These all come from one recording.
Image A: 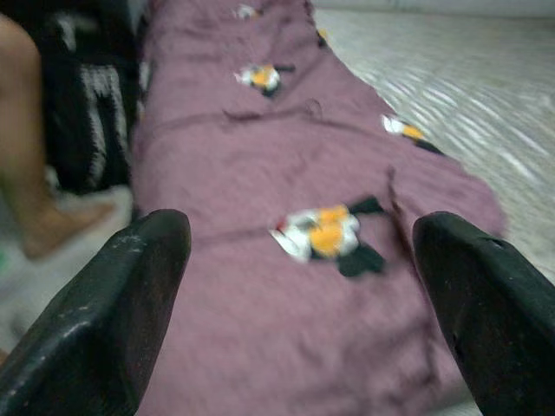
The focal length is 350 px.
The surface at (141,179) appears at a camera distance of 51.2 centimetres.
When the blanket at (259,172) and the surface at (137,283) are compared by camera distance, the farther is the blanket at (259,172).
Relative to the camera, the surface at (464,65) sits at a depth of 96.5 centimetres.
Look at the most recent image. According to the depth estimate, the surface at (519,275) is 6.5 centimetres from the camera.
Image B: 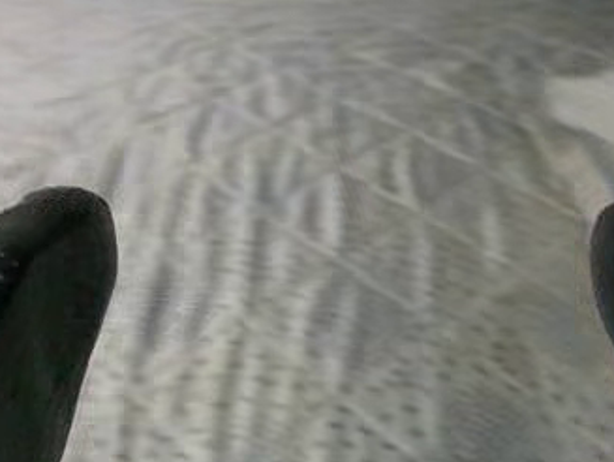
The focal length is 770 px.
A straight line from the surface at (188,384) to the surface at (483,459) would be 19.7 centimetres long.
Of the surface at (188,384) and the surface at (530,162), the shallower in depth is the surface at (188,384).
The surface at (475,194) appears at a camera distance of 67.6 centimetres.
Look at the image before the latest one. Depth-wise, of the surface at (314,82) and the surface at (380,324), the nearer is the surface at (380,324).
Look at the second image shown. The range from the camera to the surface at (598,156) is 56.4 centimetres.
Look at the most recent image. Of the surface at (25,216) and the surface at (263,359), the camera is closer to the surface at (25,216).
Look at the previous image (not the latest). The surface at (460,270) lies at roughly 7.8 centimetres from the camera.
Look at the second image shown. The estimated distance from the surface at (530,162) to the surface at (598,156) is 14.4 centimetres.
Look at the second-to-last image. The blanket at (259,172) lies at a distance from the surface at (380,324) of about 25.3 centimetres.
